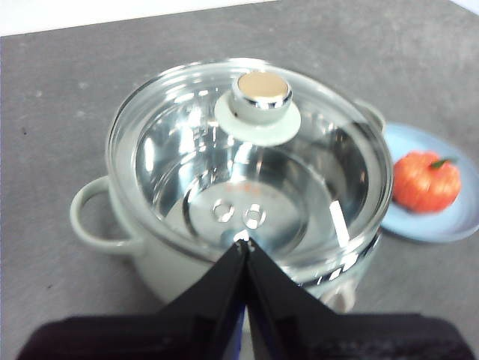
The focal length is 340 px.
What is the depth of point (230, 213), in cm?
31.5
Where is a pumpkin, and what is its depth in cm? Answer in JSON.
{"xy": [426, 181], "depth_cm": 39.2}
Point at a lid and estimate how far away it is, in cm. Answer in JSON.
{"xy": [258, 113], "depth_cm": 24.6}
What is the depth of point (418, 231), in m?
0.408
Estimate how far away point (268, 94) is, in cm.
24.8
